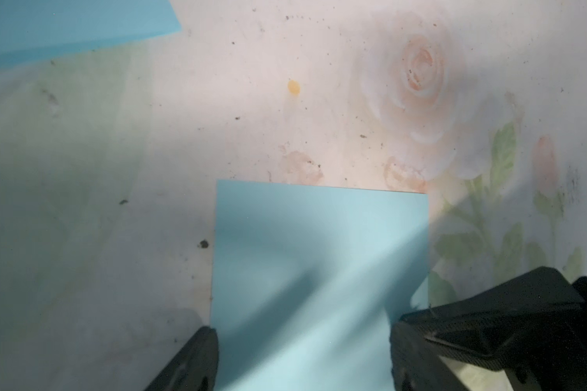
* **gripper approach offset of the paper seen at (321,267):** 2.8cm
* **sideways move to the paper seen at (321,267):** right by 0.8cm
